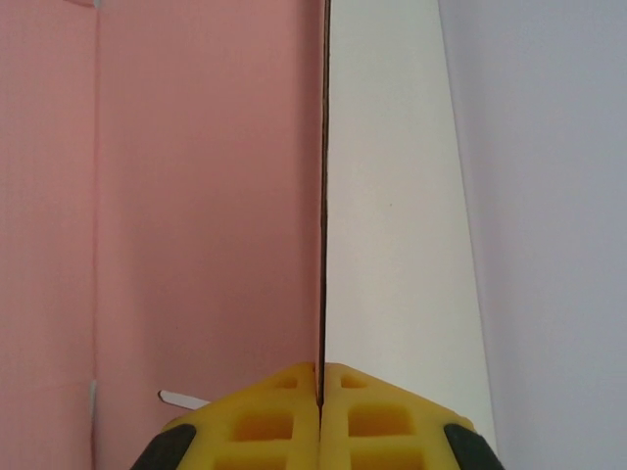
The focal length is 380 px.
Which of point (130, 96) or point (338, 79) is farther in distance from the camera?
point (338, 79)

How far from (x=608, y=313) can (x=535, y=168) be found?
0.174 m

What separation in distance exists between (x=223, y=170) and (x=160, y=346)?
9.1 centimetres

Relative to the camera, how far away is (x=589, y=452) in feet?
1.437

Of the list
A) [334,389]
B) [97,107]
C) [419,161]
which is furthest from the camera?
[419,161]

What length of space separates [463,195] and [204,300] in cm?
35.5

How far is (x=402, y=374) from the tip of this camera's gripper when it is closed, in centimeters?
25.4

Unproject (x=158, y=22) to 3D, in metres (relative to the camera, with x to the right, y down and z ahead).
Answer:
(-0.077, -0.104, 0.186)

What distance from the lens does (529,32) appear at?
1.369 feet

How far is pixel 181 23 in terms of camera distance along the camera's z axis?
0.190 meters

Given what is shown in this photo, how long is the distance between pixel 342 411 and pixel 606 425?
1.669ft

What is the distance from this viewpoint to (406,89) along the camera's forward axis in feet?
1.196

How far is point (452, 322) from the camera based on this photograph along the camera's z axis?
400mm

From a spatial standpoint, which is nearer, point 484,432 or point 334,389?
point 334,389

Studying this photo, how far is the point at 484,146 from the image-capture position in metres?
0.468

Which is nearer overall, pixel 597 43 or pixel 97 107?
pixel 97 107

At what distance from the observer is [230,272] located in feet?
0.632

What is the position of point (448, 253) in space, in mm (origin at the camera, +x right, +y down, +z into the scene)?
(141, 20, 407)

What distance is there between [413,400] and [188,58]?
188 mm

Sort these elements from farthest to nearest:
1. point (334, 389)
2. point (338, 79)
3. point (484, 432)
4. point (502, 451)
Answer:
point (502, 451) → point (484, 432) → point (338, 79) → point (334, 389)

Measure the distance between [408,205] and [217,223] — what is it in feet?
0.682

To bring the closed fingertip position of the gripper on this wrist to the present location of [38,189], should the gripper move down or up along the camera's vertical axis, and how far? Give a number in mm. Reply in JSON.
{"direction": "up", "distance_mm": 54}

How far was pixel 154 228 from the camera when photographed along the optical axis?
0.604 ft

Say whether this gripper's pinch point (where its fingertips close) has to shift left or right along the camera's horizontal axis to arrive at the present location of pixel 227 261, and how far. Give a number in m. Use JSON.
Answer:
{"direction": "left", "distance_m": 0.045}

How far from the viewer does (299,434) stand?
6.2 cm

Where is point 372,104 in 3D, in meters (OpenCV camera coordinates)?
(0.048, -0.109, 0.319)

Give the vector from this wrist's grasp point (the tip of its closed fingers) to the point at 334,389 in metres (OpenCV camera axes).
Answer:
(0.003, -0.005, -0.017)
